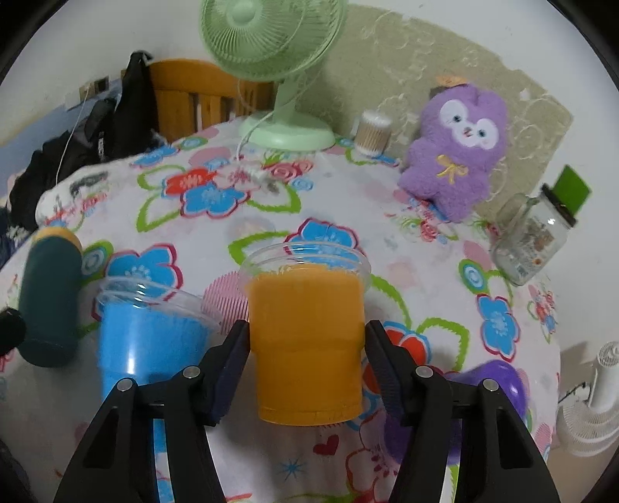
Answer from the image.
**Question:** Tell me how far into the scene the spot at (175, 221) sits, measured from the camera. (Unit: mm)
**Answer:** About 211mm.

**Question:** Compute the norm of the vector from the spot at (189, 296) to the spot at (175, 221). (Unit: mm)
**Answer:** Roughly 92mm.

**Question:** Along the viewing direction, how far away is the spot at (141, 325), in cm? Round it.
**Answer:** Approximately 8cm.

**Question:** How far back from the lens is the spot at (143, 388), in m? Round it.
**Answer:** I'd estimate 0.06m.

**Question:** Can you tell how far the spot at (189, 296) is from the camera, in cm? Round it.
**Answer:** It's 17cm away.

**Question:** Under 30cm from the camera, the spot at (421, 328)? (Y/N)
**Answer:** Y.

